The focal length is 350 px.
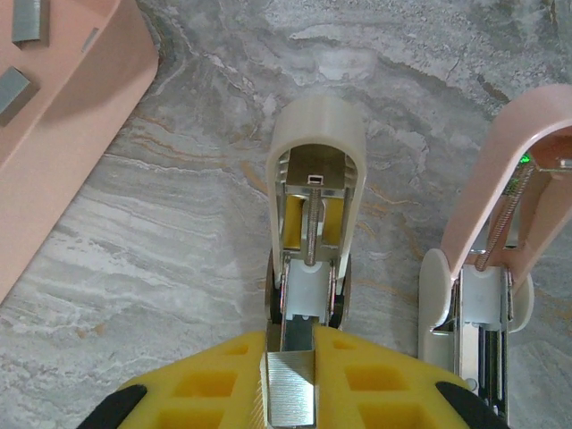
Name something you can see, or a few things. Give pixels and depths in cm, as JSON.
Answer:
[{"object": "open stapler", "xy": [317, 134], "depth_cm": 7.0}]

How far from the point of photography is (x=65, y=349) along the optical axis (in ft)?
0.448

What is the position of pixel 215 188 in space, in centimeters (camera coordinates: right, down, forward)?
(-2.9, -1.1, 14.3)

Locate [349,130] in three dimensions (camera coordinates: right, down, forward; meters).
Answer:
(0.013, -0.018, 0.073)

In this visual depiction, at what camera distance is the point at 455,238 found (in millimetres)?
106

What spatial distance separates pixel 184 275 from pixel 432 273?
0.092 metres

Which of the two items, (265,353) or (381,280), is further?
(381,280)

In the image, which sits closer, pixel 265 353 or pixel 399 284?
pixel 265 353

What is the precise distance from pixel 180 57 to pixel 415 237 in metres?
0.126

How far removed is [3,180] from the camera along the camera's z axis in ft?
0.345

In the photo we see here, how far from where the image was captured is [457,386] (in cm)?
6.2

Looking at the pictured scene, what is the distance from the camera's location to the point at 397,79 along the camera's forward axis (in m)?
0.146

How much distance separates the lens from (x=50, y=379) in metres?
0.135

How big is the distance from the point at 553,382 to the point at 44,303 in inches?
7.72

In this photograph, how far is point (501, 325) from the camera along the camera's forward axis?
0.357ft

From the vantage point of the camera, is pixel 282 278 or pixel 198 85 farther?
pixel 198 85

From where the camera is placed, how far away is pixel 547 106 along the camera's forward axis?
2.96 inches

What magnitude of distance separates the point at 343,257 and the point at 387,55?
0.315ft
